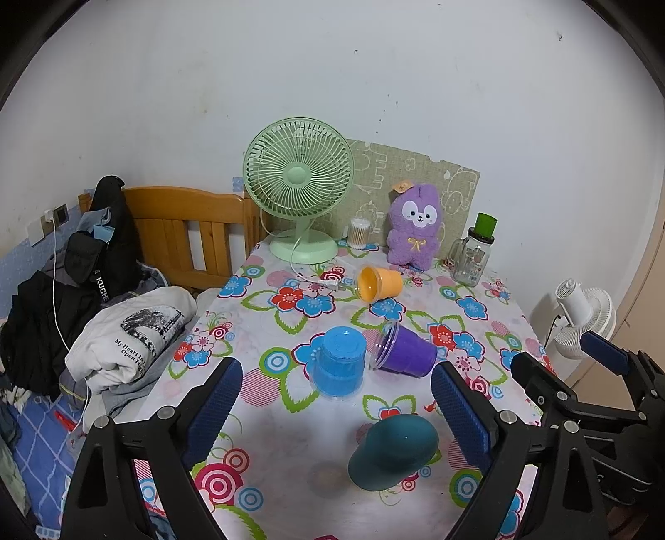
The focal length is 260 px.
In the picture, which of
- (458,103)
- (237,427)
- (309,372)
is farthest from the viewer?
(458,103)

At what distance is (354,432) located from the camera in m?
0.281

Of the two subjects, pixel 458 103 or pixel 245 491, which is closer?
pixel 245 491

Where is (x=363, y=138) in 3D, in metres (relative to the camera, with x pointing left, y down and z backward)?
(-0.074, -0.389, -0.574)

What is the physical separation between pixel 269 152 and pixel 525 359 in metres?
0.492

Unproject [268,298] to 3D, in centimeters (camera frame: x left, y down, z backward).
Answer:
(12.5, 1.6, -47.6)

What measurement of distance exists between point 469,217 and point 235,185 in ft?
2.260

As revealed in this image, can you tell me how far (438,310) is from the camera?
1.668 ft

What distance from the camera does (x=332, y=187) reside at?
1.548 feet

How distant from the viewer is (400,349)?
32.9 cm

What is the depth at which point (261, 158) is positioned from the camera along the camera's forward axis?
43.1 centimetres

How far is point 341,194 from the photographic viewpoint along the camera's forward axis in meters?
0.499

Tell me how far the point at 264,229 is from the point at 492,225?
0.609 metres

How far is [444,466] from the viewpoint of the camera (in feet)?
0.793

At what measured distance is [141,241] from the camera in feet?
2.494

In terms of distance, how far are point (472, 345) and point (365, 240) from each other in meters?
0.394

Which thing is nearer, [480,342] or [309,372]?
[309,372]

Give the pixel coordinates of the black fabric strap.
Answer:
[101,287]

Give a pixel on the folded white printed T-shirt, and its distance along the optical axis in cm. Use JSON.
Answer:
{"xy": [133, 341], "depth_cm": 40.0}
